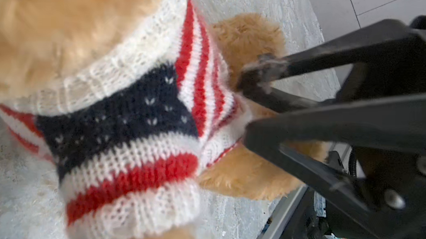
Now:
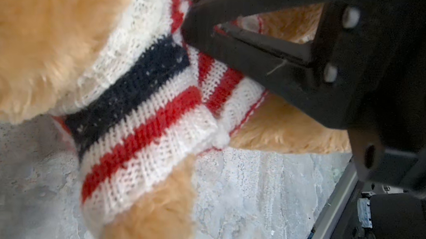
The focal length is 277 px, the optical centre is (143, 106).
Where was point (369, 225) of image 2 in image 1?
[324, 215]
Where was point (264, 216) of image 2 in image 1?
[216, 218]
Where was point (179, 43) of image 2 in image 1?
moved
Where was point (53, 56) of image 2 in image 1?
moved
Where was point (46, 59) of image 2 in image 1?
moved
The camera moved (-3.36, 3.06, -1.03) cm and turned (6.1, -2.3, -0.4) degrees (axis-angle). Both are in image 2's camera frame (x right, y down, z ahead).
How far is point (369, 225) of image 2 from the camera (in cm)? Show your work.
In image 1: (324, 215)
Lens distortion: small, but non-square pixels can throw off triangulation
Depth by eye ≈ 33.0 cm
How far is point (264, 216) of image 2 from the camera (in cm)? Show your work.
In image 1: (216, 218)
Lens distortion: small, but non-square pixels can throw off triangulation
Depth by eye ≈ 25.2 cm
